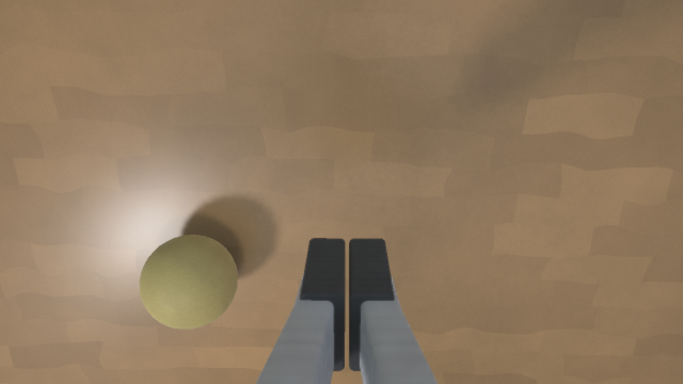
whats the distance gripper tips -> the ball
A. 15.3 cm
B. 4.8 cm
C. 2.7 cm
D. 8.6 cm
D

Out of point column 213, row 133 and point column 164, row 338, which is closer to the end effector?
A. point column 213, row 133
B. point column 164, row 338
A

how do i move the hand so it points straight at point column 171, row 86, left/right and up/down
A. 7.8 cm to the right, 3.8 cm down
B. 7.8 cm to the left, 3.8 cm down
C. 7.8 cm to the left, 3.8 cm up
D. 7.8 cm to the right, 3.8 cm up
C

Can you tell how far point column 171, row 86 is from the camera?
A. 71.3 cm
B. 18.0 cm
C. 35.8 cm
B

